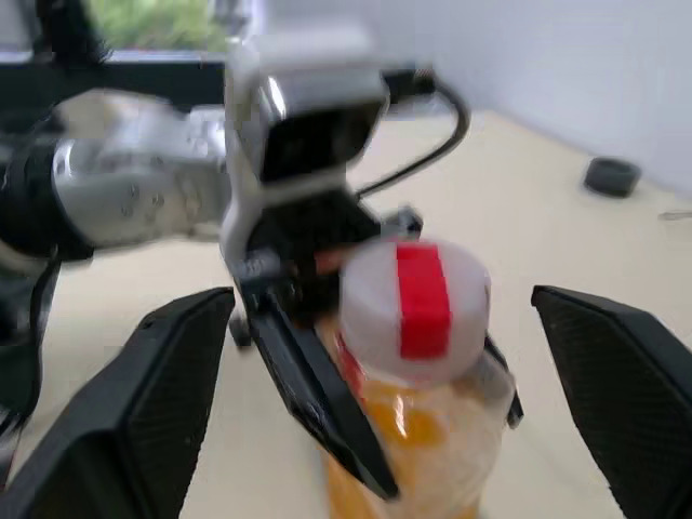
[request] Does the white cap at (414, 296) measure wider than 9.3 centimeters? Answer yes or no.
[reply] No
[request] In this photo, which way must the bottle travel vertically to reach the white cap at (414, 296): up or down?
[reply] Up
[request] As seen in the frame, should the red strip be carried up or down to reach the bottle?
[reply] Down
